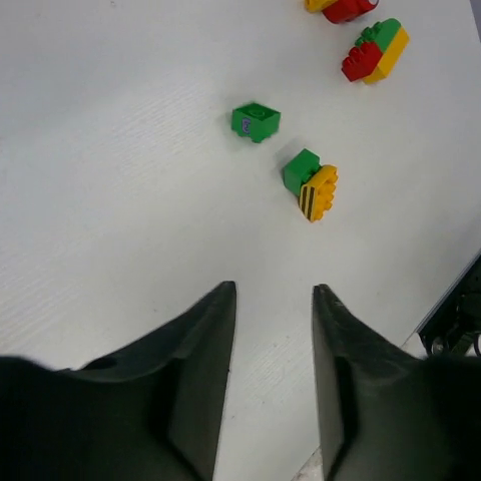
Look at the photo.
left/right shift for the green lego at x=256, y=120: left: 2.2 centimeters
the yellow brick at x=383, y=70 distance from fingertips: 35.8 centimeters
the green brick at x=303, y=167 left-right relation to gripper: right
